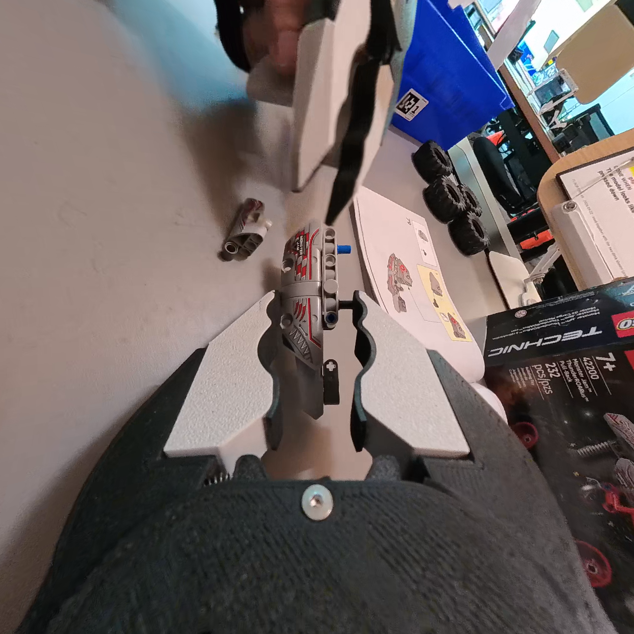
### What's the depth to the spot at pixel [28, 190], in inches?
It's 4.4in away.

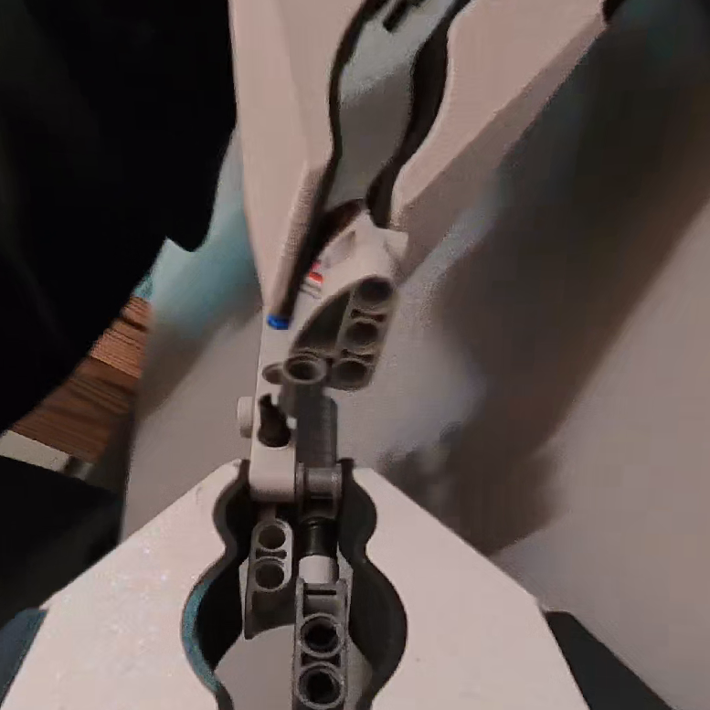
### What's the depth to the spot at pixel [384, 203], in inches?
It's 5.2in away.

